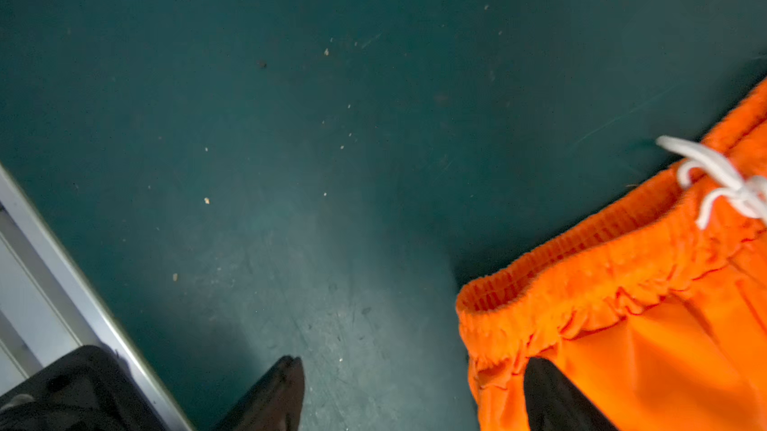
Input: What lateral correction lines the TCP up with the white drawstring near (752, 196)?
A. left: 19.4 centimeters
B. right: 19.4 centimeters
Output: B.
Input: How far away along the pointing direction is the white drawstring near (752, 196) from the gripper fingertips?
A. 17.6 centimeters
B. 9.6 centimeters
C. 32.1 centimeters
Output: B.
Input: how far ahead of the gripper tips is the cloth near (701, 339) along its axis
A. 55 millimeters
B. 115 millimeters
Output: A.
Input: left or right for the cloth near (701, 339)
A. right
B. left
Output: A.
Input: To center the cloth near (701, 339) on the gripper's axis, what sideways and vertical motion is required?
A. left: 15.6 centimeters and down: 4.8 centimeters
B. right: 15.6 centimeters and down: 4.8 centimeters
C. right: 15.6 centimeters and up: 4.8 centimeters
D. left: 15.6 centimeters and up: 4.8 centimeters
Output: B.
